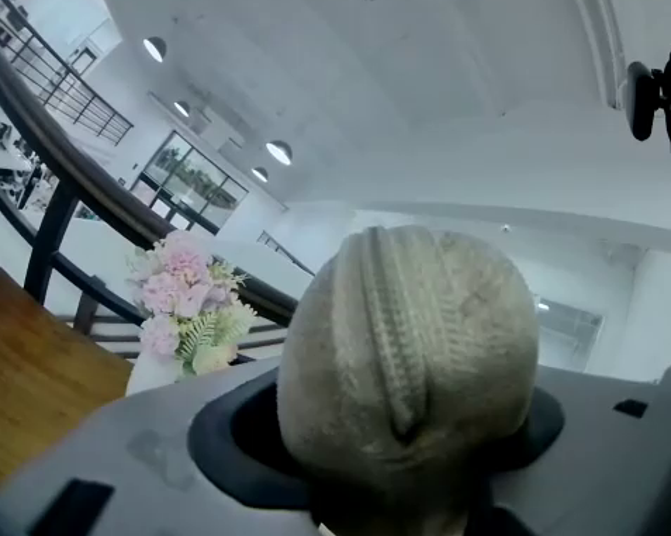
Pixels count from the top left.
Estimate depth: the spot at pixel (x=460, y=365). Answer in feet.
0.2 feet
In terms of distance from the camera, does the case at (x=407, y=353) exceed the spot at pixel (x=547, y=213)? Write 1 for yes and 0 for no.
0
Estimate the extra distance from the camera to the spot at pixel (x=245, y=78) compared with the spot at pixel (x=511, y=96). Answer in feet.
5.7 feet
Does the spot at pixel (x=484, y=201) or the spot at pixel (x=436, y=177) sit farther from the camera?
the spot at pixel (x=436, y=177)
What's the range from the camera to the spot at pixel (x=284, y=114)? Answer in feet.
11.5 feet
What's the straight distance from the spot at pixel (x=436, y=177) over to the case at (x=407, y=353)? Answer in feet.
7.2 feet
